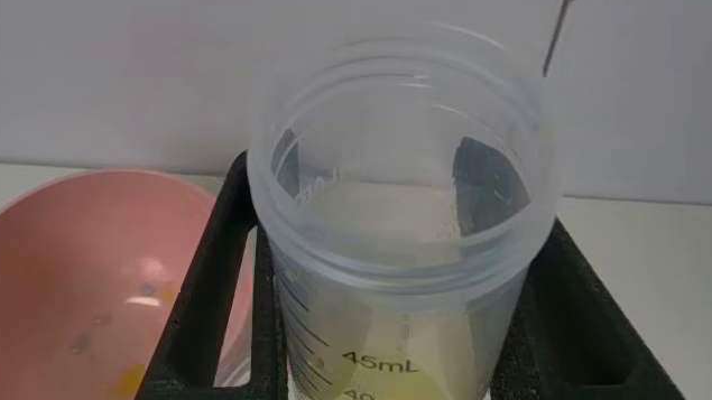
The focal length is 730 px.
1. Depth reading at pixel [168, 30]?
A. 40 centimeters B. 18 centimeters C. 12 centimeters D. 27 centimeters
A.
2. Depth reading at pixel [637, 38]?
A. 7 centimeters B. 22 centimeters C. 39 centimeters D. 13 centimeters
C.
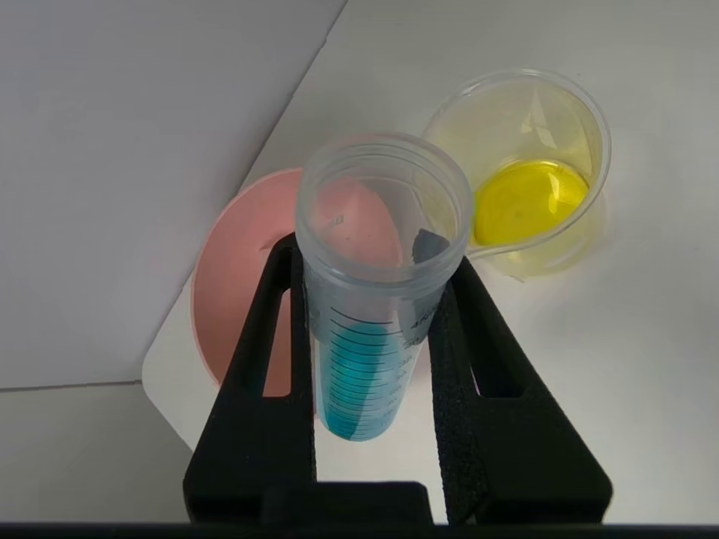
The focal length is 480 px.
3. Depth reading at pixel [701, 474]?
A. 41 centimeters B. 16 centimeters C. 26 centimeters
C.
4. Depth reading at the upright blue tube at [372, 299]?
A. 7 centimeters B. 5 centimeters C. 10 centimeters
C.
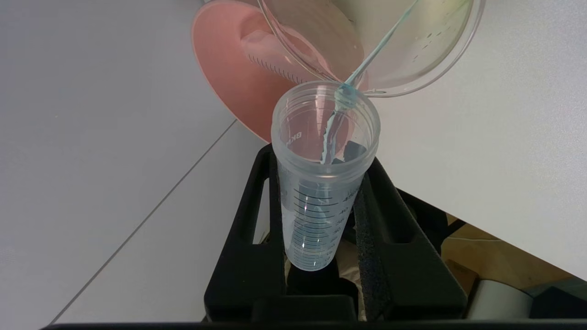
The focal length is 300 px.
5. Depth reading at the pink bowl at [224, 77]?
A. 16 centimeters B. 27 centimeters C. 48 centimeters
B.
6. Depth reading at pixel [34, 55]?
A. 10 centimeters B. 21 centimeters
B.
